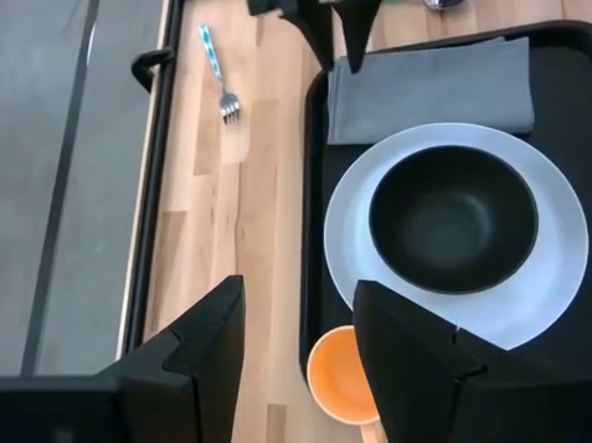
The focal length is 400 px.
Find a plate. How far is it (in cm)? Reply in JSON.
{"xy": [509, 312], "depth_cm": 42.2}
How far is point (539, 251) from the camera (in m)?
0.429
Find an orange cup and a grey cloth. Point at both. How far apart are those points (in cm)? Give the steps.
Orange cup: pixel (335, 370), depth ~ 40.0 cm
Grey cloth: pixel (462, 83), depth ~ 51.6 cm
Gap in the image plane ~ 37.6 cm
Depth gap = 51.6 - 40.0 = 11.6 cm
Distance = sqrt(gap in the image plane**2 + depth gap**2) = sqrt(37.6**2 + 11.6**2) = 39.3 cm
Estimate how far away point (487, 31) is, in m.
0.531
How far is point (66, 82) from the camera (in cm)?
236.9
